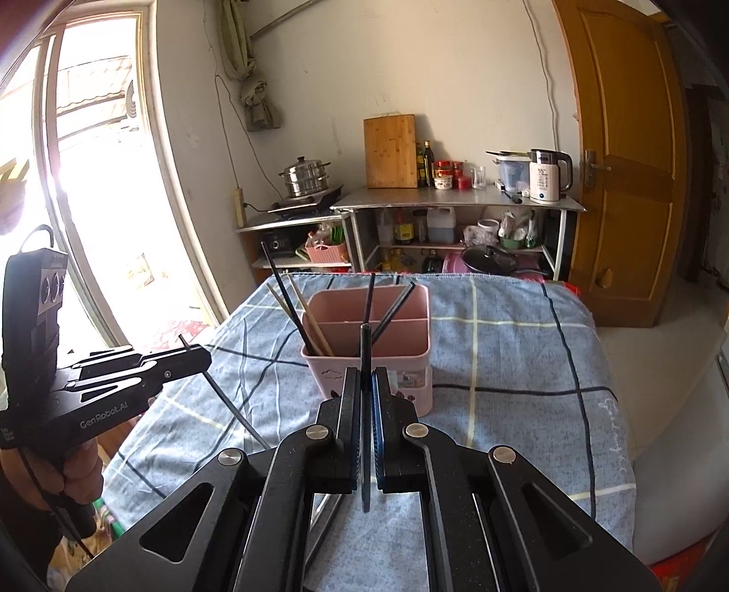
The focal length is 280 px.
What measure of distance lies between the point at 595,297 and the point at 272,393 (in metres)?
1.624

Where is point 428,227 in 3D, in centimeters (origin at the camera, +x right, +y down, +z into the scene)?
(37.7, -45.0, 152.8)

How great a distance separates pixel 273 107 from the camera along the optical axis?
1.466m

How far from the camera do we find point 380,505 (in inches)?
9.69

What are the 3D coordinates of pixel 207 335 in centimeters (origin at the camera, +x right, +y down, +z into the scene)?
(-109.0, 20.7, 175.2)

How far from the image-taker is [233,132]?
1.328 meters

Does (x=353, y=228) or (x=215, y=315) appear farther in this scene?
(x=215, y=315)

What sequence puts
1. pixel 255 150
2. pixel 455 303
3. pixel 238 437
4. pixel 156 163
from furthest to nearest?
pixel 255 150 > pixel 156 163 > pixel 455 303 > pixel 238 437

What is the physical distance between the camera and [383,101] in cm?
130.3

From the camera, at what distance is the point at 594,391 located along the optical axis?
28.2cm

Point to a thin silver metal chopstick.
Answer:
(230, 403)

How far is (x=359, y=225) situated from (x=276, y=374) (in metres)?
1.077

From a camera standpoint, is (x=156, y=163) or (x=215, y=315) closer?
(x=156, y=163)

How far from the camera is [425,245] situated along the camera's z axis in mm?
1579

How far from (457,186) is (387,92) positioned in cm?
69.2

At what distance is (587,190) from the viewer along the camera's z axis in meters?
0.906

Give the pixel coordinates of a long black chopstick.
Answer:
(366,410)

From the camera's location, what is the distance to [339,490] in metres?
0.066

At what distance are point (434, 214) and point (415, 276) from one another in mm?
987
